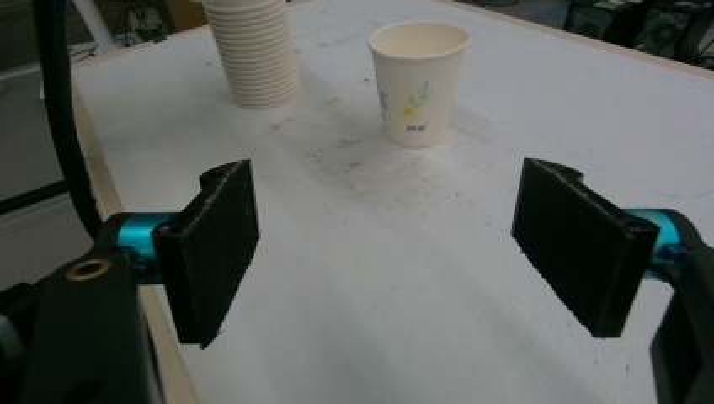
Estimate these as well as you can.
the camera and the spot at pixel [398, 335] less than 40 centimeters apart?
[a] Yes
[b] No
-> [a] Yes
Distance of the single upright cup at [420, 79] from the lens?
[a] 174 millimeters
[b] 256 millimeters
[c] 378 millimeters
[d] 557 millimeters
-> [b] 256 millimeters
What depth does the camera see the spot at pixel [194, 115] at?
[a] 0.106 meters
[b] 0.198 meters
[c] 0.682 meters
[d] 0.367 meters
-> [d] 0.367 meters
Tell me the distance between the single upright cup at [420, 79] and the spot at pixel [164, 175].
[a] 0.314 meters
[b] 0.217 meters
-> [b] 0.217 meters
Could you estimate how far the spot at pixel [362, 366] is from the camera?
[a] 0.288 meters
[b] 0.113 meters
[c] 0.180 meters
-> [c] 0.180 meters
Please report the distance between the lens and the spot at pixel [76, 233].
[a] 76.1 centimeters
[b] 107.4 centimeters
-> [b] 107.4 centimeters
